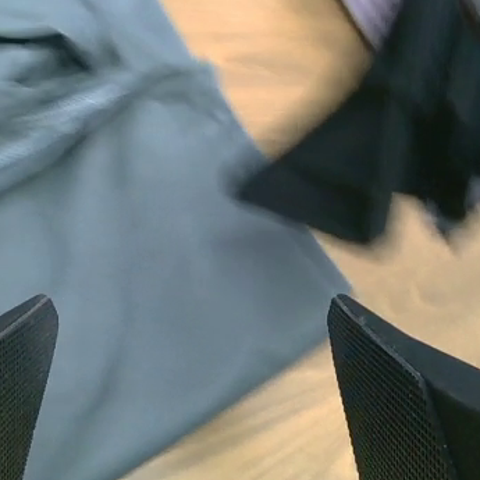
fingertips to the cloth located at <0, 130> (centimeters) = 18.7
